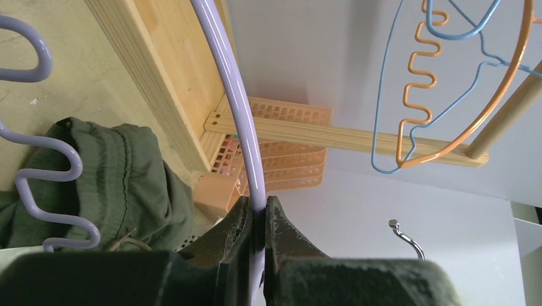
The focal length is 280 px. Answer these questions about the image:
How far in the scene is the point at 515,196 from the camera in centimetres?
90.9

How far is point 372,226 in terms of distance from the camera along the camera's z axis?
925 mm

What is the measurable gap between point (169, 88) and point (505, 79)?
42.4 cm

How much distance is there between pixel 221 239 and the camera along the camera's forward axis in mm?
86

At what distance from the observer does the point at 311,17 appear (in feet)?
2.02

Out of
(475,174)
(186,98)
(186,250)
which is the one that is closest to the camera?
(186,250)

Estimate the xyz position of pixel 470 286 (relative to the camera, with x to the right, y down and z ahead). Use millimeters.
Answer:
(587, 392, 802)

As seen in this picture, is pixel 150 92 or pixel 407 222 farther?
pixel 407 222

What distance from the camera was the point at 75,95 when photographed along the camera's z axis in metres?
0.32

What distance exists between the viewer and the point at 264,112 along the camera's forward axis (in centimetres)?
75.0

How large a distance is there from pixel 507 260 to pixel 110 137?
43.30 inches

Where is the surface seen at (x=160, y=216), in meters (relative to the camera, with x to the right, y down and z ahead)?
(-0.120, 0.069, 0.303)

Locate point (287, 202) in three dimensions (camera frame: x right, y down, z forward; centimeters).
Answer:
(5.8, 17.6, 99.9)

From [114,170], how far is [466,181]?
1.03 metres

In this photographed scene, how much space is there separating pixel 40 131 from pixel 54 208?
0.267ft

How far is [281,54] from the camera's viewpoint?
714mm

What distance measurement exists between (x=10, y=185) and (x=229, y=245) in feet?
1.00

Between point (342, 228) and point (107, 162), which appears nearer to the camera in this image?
point (107, 162)

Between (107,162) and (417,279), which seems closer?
(417,279)

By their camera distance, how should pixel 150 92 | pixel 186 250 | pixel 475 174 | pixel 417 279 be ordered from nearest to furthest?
1. pixel 417 279
2. pixel 186 250
3. pixel 150 92
4. pixel 475 174

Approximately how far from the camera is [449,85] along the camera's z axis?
2.114 feet

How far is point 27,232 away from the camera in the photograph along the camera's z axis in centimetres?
25.6

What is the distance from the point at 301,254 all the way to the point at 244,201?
59 mm
